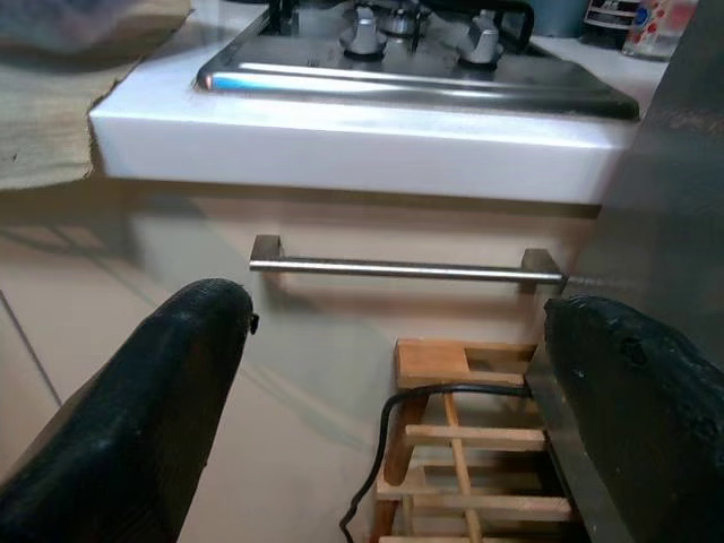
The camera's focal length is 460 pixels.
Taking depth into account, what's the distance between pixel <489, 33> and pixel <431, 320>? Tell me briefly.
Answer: Best guess: 19.5 cm.
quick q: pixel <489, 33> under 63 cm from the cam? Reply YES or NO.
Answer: YES
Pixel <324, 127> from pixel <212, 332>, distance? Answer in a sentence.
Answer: It's about 18.5 cm.
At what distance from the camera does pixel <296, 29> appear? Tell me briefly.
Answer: Somewhere near 40.1 cm.
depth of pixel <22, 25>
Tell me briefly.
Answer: Depth: 26.8 cm.
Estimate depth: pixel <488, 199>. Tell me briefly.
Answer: Roughly 27.6 cm.
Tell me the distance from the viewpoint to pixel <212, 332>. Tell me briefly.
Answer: Estimated at 7.9 cm.
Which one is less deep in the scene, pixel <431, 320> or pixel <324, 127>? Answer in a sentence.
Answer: Pixel <324, 127> is in front.
